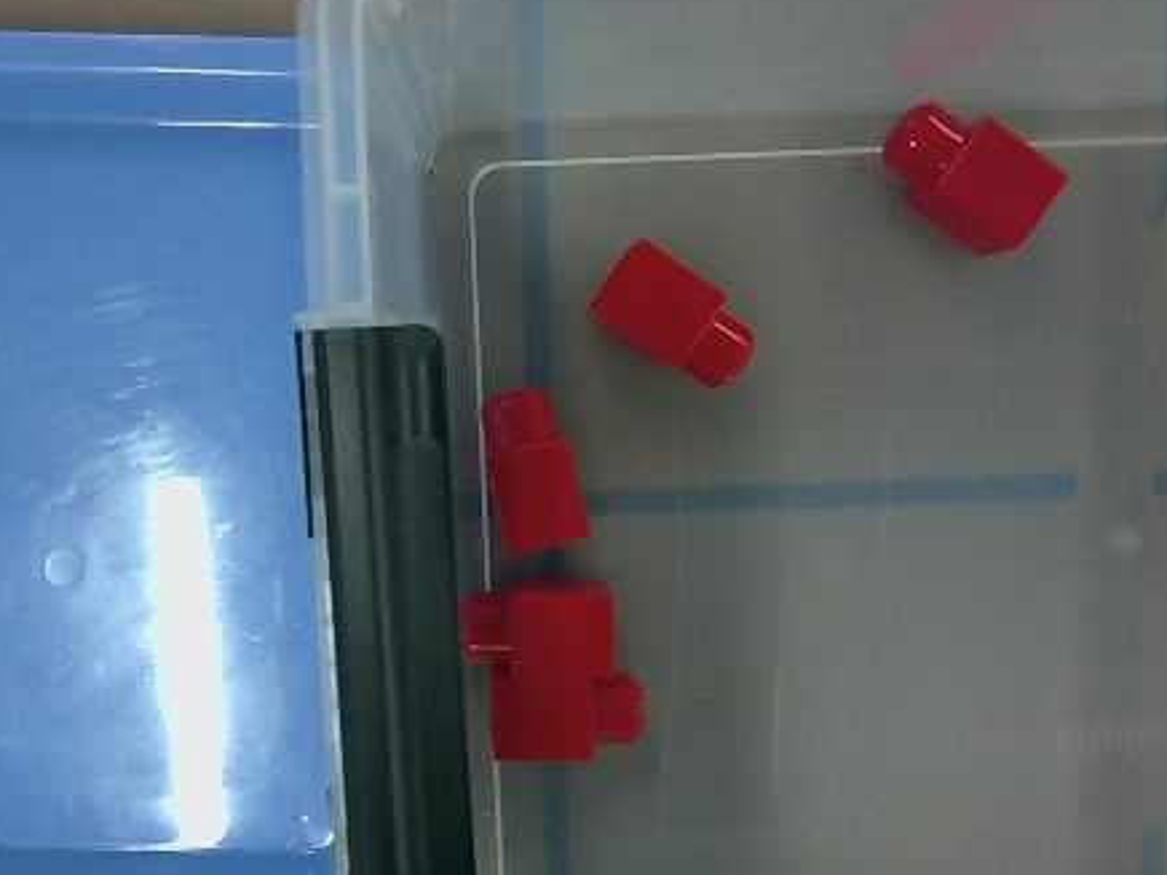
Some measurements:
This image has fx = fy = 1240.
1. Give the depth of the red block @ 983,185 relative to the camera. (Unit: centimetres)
43.8 centimetres
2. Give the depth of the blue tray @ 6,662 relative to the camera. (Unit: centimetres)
48.9 centimetres
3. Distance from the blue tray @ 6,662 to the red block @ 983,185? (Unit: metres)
0.405 metres
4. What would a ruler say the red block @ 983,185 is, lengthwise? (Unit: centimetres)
6.1 centimetres
